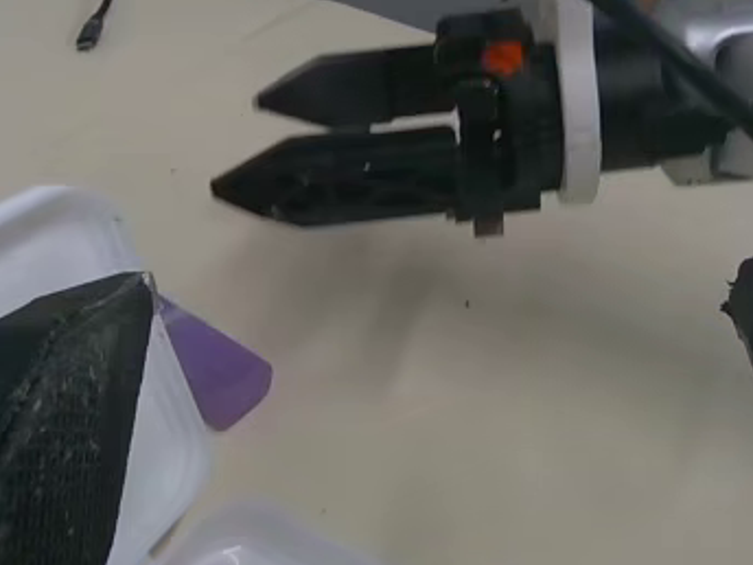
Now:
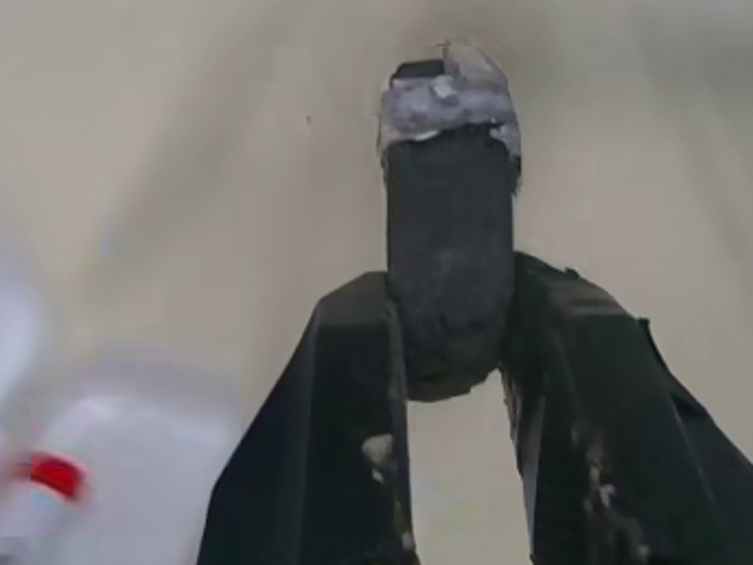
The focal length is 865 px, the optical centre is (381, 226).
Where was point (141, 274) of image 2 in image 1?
[276, 475]
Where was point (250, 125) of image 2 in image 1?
[384, 359]
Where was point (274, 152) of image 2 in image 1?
[402, 387]
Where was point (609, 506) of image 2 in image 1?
on the gripper
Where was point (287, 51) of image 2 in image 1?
[424, 298]
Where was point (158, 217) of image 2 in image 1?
[297, 426]
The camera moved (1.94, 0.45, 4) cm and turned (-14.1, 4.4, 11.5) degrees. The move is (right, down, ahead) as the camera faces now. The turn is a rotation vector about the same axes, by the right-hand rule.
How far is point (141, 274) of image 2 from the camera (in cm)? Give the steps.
In image 1: (276, 475)
Lens distortion: small
With the camera's turn undone = (276, 475) rotated by (14.1, -4.4, -11.5) degrees = (243, 280)
Disparity in x = 243 - 141 = 102 px
Pixels from centre = 243 - 381 = -138 px
Depth = (focal length * move right - pixels from centre * move ahead) / disparity = (865 * 1.94 - (-138) * 4) / 102 = (1678.1 - (-552)) / 102 = 2230.1 / 102 = 21.9 cm
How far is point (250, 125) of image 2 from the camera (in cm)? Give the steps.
In image 1: (384, 359)
Lens distortion: small
With the camera's turn undone = (384, 359) rotated by (14.1, -4.4, -11.5) degrees = (323, 150)
Disparity in x = 323 - 250 = 73 px
Pixels from centre = 323 - 381 = -58 px
Depth = (focal length * move right - pixels from centre * move ahead) / disparity = (865 * 1.94 - (-58) * 4) / 73 = (1678.1 - (-232)) / 73 = 1910.1 / 73 = 26.2 cm
